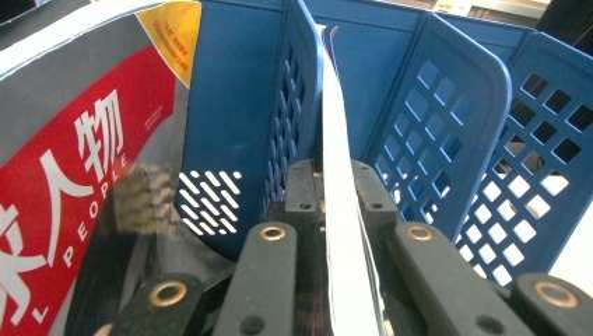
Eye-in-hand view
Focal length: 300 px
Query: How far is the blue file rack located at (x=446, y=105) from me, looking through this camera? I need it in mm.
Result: 160
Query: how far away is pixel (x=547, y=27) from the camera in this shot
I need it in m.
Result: 1.205
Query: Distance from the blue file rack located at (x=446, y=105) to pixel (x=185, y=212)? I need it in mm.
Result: 215
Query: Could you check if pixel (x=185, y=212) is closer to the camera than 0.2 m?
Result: no
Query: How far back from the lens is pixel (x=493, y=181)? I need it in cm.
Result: 22.6
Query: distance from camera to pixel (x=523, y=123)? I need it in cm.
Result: 22.6
